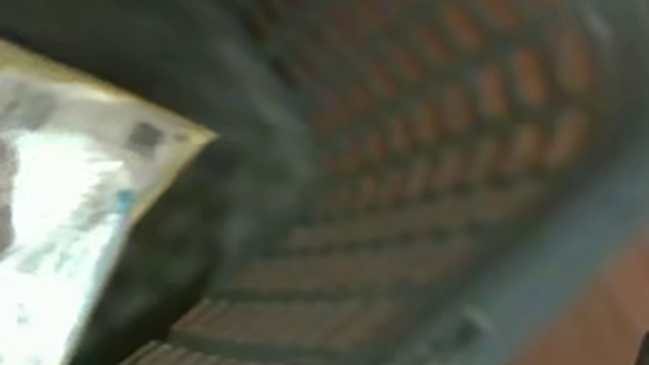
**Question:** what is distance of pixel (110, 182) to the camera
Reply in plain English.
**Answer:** Looking through the camera, pixel (110, 182) is about 0.385 meters away.

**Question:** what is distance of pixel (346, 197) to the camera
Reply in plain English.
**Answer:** Looking through the camera, pixel (346, 197) is about 0.447 meters away.

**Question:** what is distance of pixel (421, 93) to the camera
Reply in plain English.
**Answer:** Looking through the camera, pixel (421, 93) is about 0.395 meters away.

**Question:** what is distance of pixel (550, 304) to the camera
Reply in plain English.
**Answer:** Looking through the camera, pixel (550, 304) is about 0.244 meters away.

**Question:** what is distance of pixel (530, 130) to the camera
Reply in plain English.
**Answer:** Looking through the camera, pixel (530, 130) is about 0.325 meters away.

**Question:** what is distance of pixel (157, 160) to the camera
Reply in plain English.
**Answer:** Looking through the camera, pixel (157, 160) is about 0.404 meters away.

